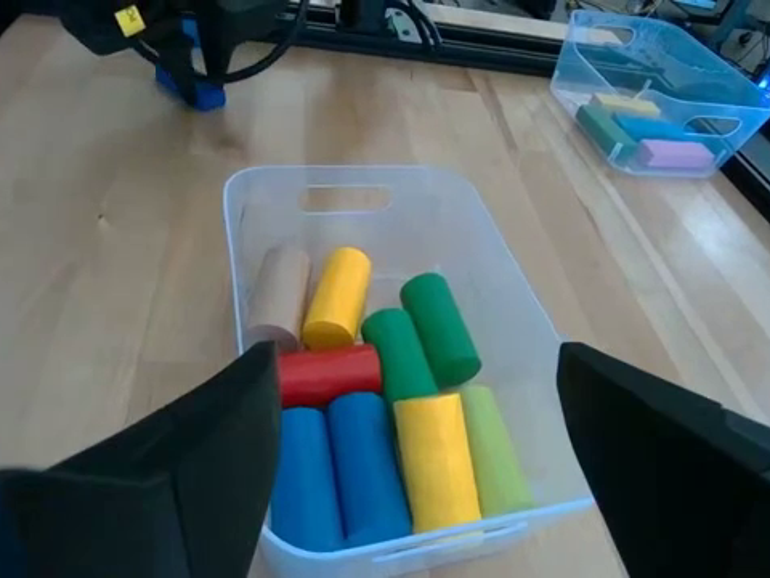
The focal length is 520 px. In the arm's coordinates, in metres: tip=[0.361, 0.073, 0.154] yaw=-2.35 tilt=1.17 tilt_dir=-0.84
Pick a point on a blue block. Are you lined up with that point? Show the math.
Blue block: pixel (371, 492)
Where the gripper would land if lowered vertically: (364, 545)
Error right in the picture ≈ 0.006 m
Error up in the picture ≈ 0.031 m
Picture right, in the arm's axes = (cos(yaw), sin(yaw)) = (cos(-2.35), sin(-2.35)) = (-0.703, -0.711)
Picture up, in the arm's axes = (-sin(yaw), cos(yaw)) = (0.711, -0.703)
Move = error right × picture right + error up × picture up = 0.006 × (-0.703, -0.711) + 0.031 × (0.711, -0.703) = (0.018, -0.026) m
Target = tip + move = (0.361, 0.073) + (0.018, -0.026) = (0.379, 0.047) m
Length of the move = √(0.018² + (-0.026)²) = 0.032 m
Lined up (within 0.02 m)? 0.032 ≥ 0.02, so no
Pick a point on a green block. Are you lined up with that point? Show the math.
Green block: pixel (504, 492)
Where the gripper would land if lowered vertically: (364, 545)
Error right in the picture ≈ 0.066 m
Error up in the picture ≈ 0.036 m
Picture right, in the arm's axes = (cos(yaw), sin(yaw)) = (cos(-2.35), sin(-2.35)) = (-0.703, -0.711)
Picture up, in the arm's axes = (-sin(yaw), cos(yaw)) = (0.711, -0.703)
Move = error right × picture right + error up × picture up = 0.066 × (-0.703, -0.711) + 0.036 × (0.711, -0.703) = (-0.021, -0.072) m
Target = tip + move = (0.361, 0.073) + (-0.021, -0.072) = (0.340, 0.001) m
Length of the move = √((-0.021)² + (-0.072)²) = 0.075 m
Lined up (within 0.02 m)? 0.075 ≥ 0.02, so no
